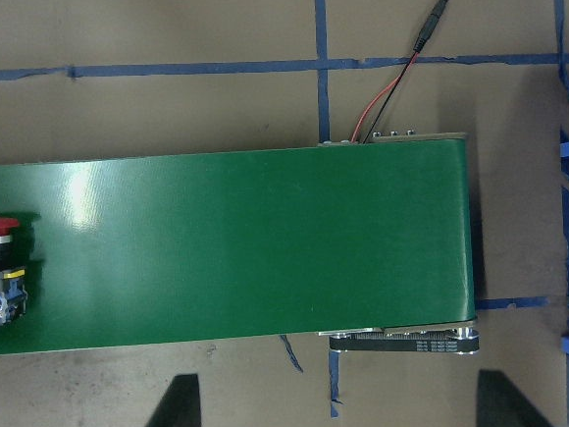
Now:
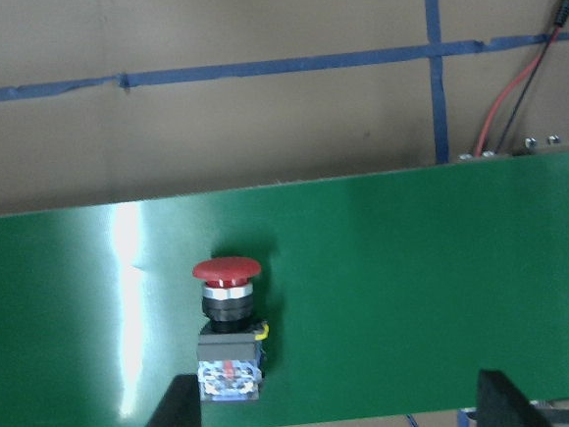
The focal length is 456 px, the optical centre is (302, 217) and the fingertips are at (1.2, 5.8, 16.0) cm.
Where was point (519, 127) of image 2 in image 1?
[385, 126]
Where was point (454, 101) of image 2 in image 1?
[335, 104]
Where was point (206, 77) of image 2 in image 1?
[139, 73]
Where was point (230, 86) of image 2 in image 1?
[157, 81]
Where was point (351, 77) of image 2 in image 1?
[256, 80]
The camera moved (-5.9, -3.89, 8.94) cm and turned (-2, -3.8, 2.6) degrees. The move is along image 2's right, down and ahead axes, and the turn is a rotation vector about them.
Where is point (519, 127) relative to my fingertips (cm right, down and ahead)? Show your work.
Match in image 1: (385, 126)
Lens distortion: small
With the camera's turn undone = (385, 126) rotated by (2, 3.8, -2.6) degrees = (413, 103)
Parallax in x = 413 - 519 = -106 px
Pixels from centre = 413 - 302 = 111 px
Depth = (focal length × move right - pixels from centre × move ahead) / parallax = (456 × (-5.9) - 111 × 8.94) / (-106) = (-2690.4 - 992.34) / (-106) = -3682.74 / (-106) = 34.7 cm
Right of the camera = (x - centre x) × depth / focal length = (519 - 302) × 34.7 / 456 = 16.5 cm
Down from the camera = (y - centre y) × depth / focal length = (127 - 217) × 34.7 / 456 = -6.8 cm
From the fingertips = (right, down, depth) - fingertips = (16.5, -6.8, 34.7) - (1.2, 5.8, 16.0) = (15.3, -12.6, 18.7) cm
Between the fingers? no
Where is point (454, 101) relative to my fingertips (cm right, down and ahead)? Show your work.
Match in image 1: (335, 104)
Lens distortion: small
With the camera's turn undone = (335, 104) rotated by (2, 3.8, -2.6) degrees = (360, 84)
Parallax in x = 360 - 454 = -94 px
Pixels from centre = 360 - 302 = 58 px
Depth = (focal length × move right - pixels from centre × move ahead) / parallax = (456 × (-5.9) - 58 × 8.94) / (-94) = (-2690.4 - 518.52) / (-94) = -3208.92 / (-94) = 34.1 cm
Right of the camera = (x - centre x) × depth / focal length = (454 - 302) × 34.1 / 456 = 11.4 cm
Down from the camera = (y - centre y) × depth / focal length = (101 - 217) × 34.1 / 456 = -8.7 cm
From the fingertips = (right, down, depth) - fingertips = (11.4, -8.7, 34.1) - (1.2, 5.8, 16.0) = (10.2, -14.5, 18.1) cm
Between the fingers? no
